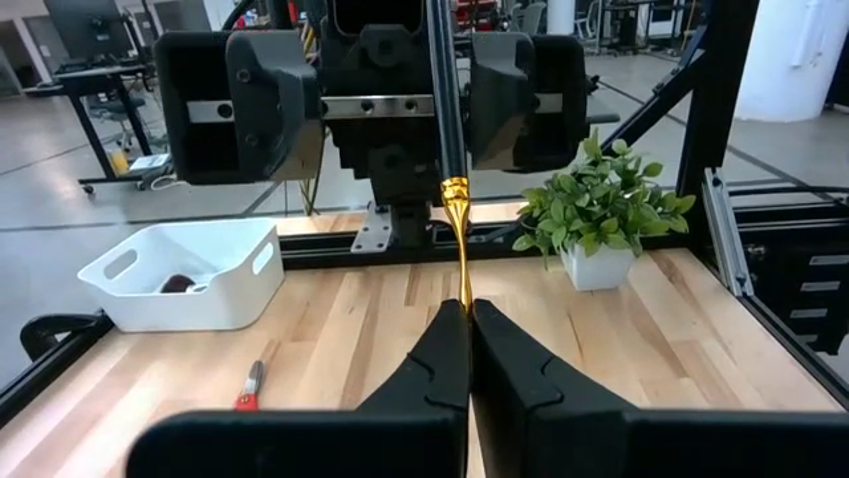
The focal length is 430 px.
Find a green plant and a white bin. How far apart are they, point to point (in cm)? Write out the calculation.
Green plant: pixel (600, 205), depth ~ 42.9 cm
White bin: pixel (222, 252), depth ~ 59.2 cm
Difference across the image ~ 46.0 cm
Depth difference = 59.2 - 42.9 = 16.3 cm
Total distance = sqrt(difference across the image**2 + depth difference**2) = sqrt(46.0**2 + 16.3**2) = 48.8 cm
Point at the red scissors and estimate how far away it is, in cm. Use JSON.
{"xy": [252, 392], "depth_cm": 39.7}
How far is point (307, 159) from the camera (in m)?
0.15
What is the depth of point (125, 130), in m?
4.31
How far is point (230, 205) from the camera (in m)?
3.29
